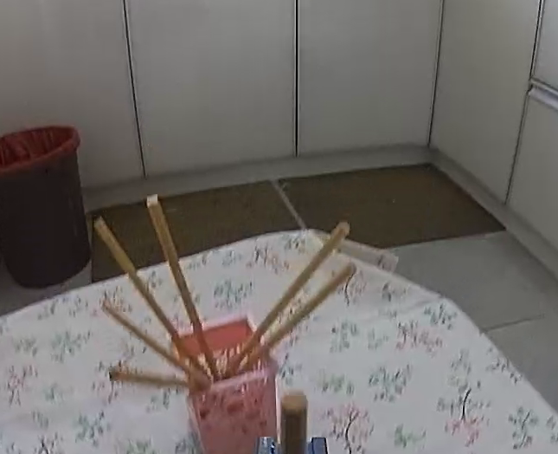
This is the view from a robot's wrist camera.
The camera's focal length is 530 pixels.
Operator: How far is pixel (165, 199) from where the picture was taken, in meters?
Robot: I'd say 1.413 meters.
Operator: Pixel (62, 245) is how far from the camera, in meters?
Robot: That's 1.096 meters.
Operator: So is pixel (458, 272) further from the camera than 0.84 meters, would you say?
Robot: Yes
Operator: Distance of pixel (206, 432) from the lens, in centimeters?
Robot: Roughly 41.1 centimeters.
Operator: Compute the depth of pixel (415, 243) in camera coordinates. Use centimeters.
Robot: 122.6 centimeters from the camera.
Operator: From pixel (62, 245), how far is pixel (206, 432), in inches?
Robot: Looks like 31.9 inches.
